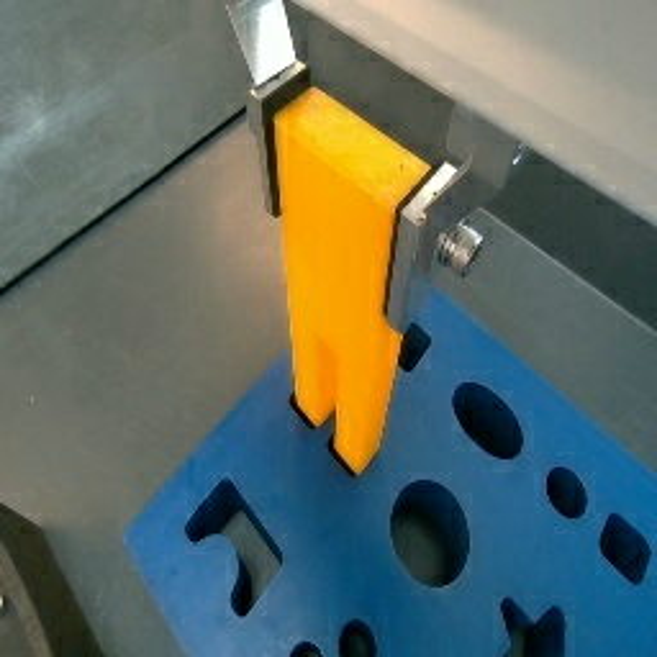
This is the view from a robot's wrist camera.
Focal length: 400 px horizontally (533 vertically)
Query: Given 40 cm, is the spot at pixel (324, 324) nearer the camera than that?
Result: Yep
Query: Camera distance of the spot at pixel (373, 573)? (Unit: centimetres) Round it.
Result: 21 cm.
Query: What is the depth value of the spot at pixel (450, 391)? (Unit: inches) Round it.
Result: 10 in.
